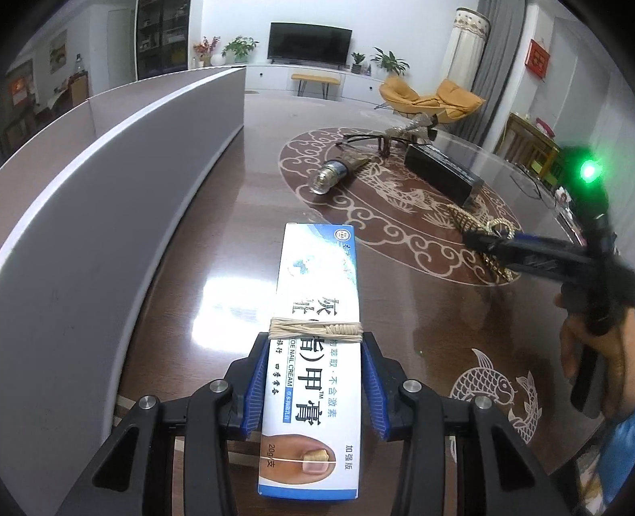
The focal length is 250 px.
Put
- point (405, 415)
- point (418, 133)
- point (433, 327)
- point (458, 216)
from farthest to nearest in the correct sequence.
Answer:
point (418, 133) → point (458, 216) → point (433, 327) → point (405, 415)

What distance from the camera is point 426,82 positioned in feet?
7.553

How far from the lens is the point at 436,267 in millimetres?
198

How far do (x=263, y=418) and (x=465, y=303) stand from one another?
17.5cm

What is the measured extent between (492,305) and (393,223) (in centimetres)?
12.3

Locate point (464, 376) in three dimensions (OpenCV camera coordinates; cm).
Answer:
(10.2, 7.9, 13.4)

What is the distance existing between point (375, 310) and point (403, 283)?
0.037m

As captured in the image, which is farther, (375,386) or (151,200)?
(151,200)

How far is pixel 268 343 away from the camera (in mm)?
109

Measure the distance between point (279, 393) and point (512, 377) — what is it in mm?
182

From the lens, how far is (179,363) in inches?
4.60

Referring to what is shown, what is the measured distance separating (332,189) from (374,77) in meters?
3.033

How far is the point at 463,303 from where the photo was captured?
17.7 centimetres

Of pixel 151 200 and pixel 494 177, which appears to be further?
pixel 494 177

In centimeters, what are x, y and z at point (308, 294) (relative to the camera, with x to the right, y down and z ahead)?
(-0.5, 1.9, 12.5)

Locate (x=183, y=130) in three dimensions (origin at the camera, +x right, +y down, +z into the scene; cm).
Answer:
(-10.5, -10.5, 15.7)

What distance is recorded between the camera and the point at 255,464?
88 mm

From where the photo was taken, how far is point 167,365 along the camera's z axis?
4.50 inches

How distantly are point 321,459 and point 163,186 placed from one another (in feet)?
0.626

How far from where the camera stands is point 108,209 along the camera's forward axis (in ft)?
0.294

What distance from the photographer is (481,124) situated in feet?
7.147

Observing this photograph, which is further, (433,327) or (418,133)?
(418,133)

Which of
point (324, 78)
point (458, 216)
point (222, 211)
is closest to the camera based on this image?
point (222, 211)
